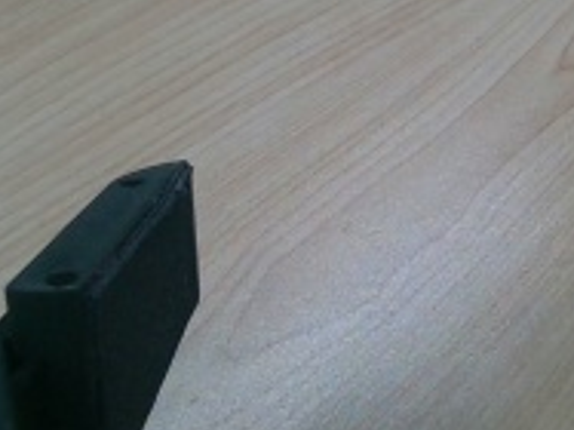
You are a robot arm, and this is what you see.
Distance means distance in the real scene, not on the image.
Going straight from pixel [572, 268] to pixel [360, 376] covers 5.4 cm.
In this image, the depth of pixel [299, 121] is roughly 18.3 cm.
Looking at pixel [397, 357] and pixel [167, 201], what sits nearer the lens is pixel [167, 201].
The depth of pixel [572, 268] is 14.4 cm.
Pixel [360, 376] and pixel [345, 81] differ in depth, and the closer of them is pixel [360, 376].
